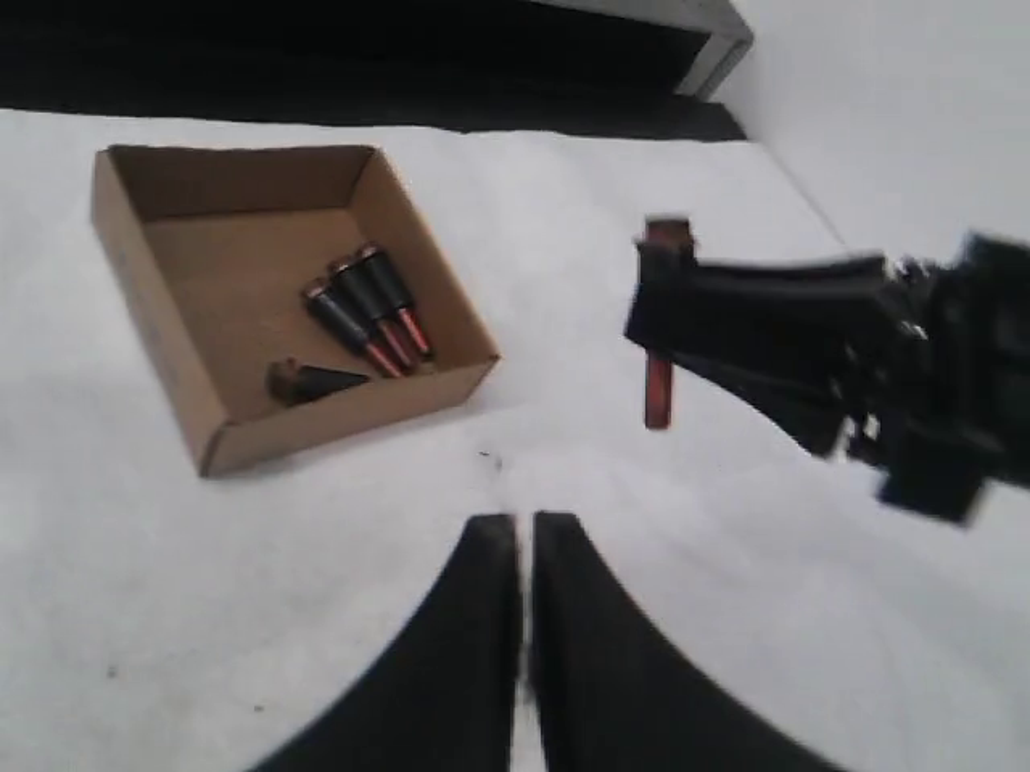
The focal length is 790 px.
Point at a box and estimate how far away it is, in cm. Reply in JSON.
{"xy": [213, 234], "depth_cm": 42.7}
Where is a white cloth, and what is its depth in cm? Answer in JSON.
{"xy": [187, 618], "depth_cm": 32.0}
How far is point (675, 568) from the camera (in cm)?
43.8
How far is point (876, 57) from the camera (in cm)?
70.5
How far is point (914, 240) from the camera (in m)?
0.701
